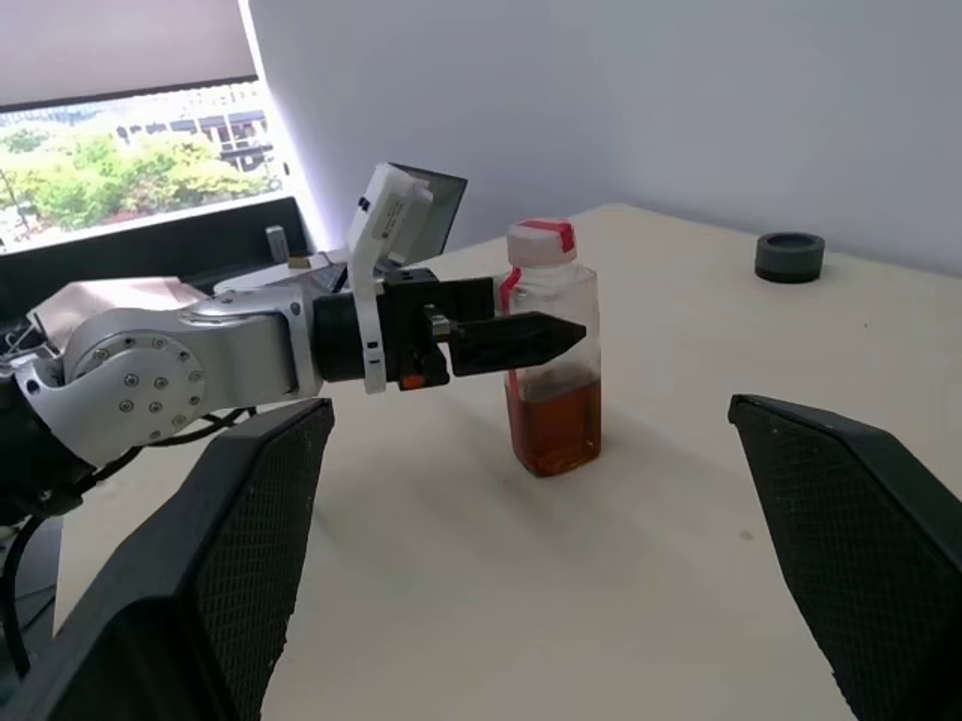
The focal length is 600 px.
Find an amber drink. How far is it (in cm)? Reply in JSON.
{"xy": [553, 424], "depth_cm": 35.9}
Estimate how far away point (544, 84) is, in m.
0.87
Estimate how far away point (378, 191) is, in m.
0.29
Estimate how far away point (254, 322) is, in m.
0.29
